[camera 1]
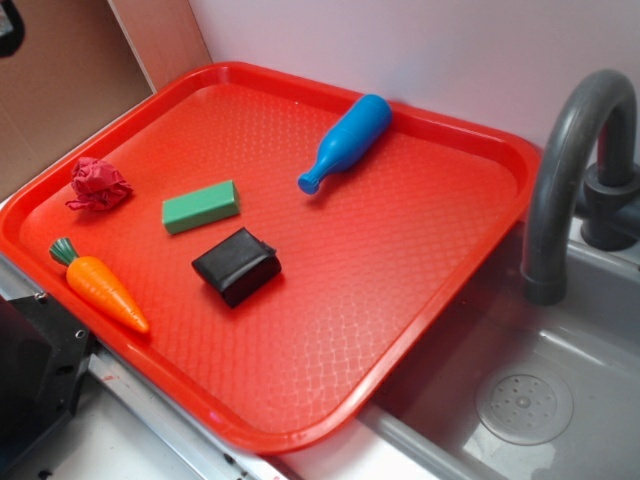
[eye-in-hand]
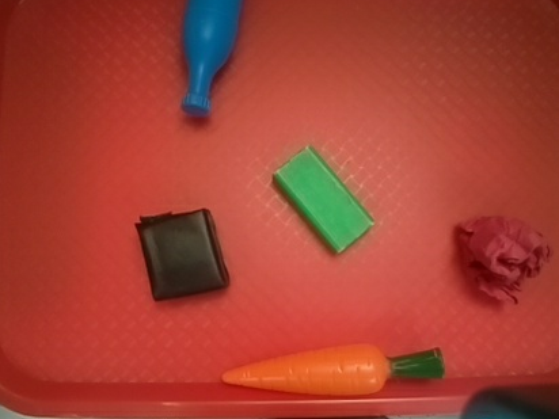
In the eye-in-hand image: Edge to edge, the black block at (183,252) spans 1.7 in.
